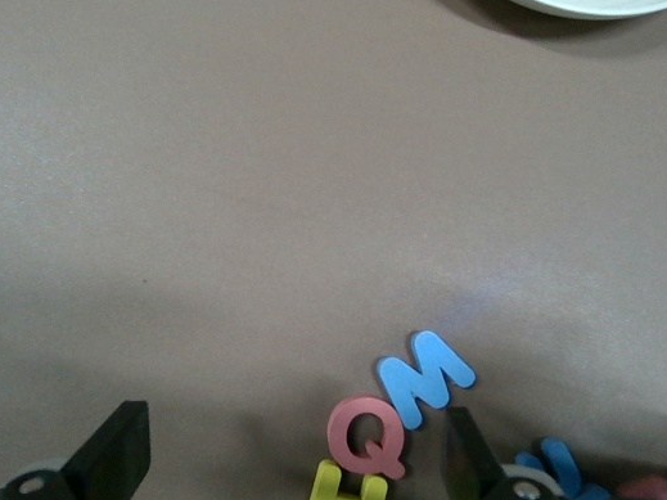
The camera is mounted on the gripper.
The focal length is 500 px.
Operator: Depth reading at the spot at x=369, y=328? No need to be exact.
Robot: 22 centimetres or so.
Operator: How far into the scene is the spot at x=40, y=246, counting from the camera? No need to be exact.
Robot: Estimated at 21 centimetres.
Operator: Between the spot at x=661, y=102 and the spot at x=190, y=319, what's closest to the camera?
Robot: the spot at x=190, y=319
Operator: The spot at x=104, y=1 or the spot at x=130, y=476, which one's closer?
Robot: The nearer one is the spot at x=130, y=476.
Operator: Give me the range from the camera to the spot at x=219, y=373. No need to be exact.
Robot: 22 centimetres from the camera.
